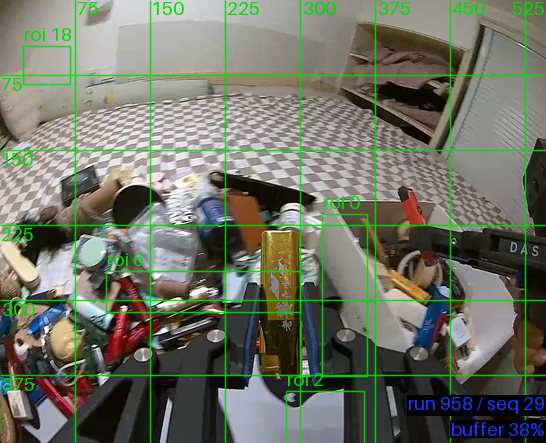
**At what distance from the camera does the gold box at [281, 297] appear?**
11.5 cm.

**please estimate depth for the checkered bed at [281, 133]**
81.1 cm.

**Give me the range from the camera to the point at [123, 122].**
73.2 cm.

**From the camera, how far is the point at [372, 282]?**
25.1 cm.

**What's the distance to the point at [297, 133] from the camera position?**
83.5 cm.

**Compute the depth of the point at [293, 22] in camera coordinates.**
102.8 cm.

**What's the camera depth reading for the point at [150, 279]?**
28.6 cm.

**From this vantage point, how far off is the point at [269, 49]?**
111.4 cm.

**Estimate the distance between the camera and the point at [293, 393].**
23.4 cm.

